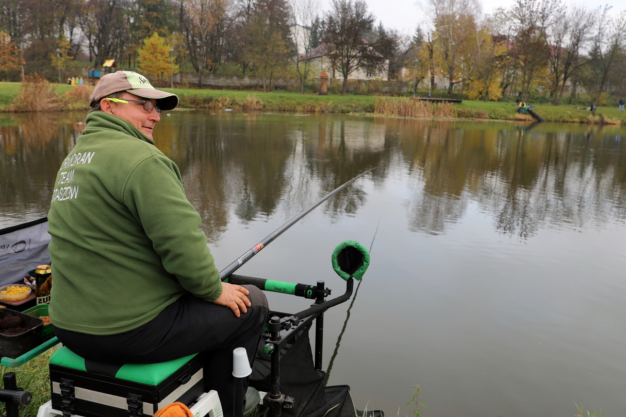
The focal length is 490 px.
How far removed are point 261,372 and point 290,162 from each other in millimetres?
9256

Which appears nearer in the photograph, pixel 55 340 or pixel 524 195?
pixel 55 340

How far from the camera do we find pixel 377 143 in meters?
15.7

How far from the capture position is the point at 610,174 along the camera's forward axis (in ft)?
37.2

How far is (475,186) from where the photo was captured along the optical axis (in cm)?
953

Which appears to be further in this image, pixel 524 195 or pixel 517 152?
pixel 517 152

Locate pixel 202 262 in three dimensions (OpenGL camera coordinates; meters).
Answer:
(-0.38, -0.19, -1.76)

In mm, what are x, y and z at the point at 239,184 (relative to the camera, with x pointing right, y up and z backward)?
(-1290, 439, -8884)

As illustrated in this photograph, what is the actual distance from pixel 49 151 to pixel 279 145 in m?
5.58

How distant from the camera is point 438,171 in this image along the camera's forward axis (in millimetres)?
11051

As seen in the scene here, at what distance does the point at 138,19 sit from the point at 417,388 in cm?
4925

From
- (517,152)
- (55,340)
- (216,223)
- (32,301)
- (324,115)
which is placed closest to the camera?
(55,340)

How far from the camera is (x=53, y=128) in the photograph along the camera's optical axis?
52.5 ft

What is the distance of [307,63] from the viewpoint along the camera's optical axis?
44.7m

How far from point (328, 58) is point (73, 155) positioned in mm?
45627

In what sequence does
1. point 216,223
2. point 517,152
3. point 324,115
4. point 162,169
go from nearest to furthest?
point 162,169
point 216,223
point 517,152
point 324,115

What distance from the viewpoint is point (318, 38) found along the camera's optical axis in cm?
5473

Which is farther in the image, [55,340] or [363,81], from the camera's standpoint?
[363,81]

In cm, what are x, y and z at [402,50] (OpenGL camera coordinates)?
(1028, 1813, -5567)

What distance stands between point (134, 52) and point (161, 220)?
4860cm

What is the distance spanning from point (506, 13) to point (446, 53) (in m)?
7.77

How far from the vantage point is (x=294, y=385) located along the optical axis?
239 cm

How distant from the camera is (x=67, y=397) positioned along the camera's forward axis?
186cm
